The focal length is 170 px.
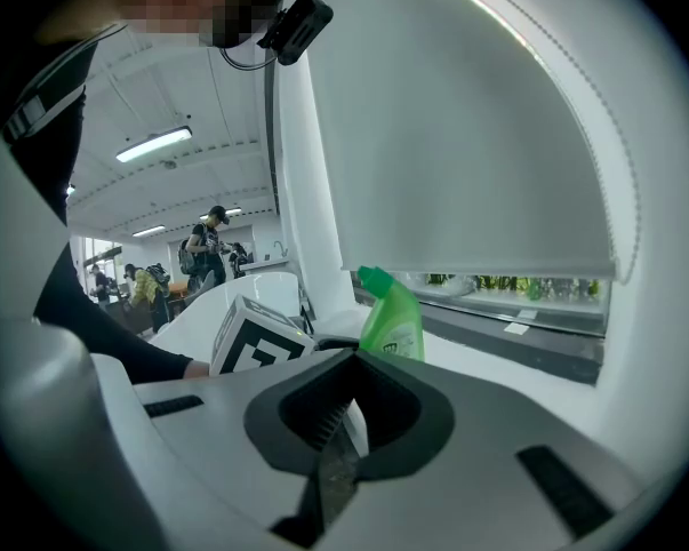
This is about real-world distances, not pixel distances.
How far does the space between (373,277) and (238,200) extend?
4.537 m

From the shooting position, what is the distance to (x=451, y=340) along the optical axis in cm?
35.9

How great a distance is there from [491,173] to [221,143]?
133.68 inches

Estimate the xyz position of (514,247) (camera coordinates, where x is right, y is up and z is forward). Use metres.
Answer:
(0.198, 0.031, 0.148)

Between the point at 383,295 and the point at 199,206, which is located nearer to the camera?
the point at 383,295

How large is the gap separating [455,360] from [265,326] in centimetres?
36.6

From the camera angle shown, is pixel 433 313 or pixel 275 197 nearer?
pixel 433 313

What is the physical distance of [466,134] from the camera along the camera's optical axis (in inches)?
6.17

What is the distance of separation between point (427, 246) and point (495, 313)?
25.2cm

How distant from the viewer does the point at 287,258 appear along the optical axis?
1.646 m

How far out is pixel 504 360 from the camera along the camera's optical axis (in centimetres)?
23.4

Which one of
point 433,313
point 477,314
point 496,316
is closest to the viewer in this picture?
point 496,316

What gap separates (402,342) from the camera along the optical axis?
0.614ft

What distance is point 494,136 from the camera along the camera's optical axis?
0.126 meters

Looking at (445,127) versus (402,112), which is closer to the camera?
(445,127)

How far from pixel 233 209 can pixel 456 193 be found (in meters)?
4.530

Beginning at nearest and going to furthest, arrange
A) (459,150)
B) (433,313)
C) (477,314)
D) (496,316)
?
(459,150) < (496,316) < (477,314) < (433,313)

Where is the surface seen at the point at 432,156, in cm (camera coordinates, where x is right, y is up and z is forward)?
(14.0, 19.2, 22.3)

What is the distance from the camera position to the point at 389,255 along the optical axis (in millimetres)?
418

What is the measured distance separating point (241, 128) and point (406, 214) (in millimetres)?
2984

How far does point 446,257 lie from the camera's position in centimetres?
25.8

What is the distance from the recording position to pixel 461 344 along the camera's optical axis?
13.09 inches

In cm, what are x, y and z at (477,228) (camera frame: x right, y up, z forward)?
(17.9, 6.3, 19.3)
